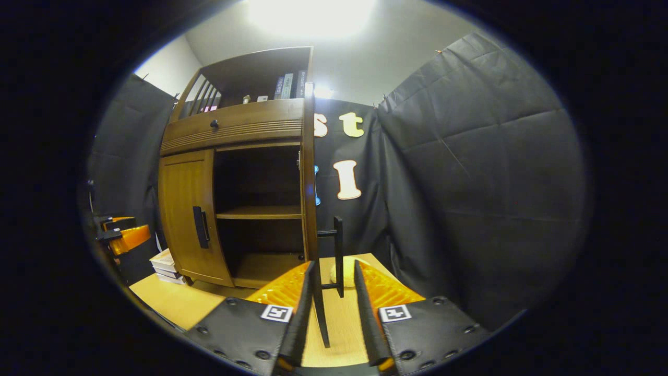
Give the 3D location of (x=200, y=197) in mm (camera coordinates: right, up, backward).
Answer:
(-405, -18, -389)

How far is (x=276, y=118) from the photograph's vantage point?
1.378ft

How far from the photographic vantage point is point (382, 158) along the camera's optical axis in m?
1.184

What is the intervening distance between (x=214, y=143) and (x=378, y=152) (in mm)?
1120

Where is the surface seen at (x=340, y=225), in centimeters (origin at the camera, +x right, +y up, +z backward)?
(0.7, -4.9, -21.1)

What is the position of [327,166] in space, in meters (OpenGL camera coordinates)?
(-0.056, 0.209, -1.202)

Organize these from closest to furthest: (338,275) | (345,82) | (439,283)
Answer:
(338,275) → (439,283) → (345,82)

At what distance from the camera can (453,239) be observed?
588 mm

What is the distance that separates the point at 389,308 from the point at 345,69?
6.209ft

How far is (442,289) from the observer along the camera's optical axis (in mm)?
595

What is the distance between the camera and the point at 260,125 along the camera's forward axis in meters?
0.413

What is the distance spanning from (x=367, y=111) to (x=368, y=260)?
4.480ft

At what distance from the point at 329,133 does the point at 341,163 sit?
0.294m

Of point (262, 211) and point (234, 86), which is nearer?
point (262, 211)

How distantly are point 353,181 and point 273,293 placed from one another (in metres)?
1.168

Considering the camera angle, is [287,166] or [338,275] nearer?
[338,275]

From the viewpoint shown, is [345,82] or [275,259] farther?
[345,82]

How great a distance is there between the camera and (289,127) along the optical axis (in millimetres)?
422

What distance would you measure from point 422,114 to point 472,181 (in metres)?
0.505

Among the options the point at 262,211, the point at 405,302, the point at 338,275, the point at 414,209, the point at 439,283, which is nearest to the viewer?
the point at 405,302

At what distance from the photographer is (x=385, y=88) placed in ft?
4.436

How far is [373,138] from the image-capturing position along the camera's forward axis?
1291 mm

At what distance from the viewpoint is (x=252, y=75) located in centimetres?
61.3
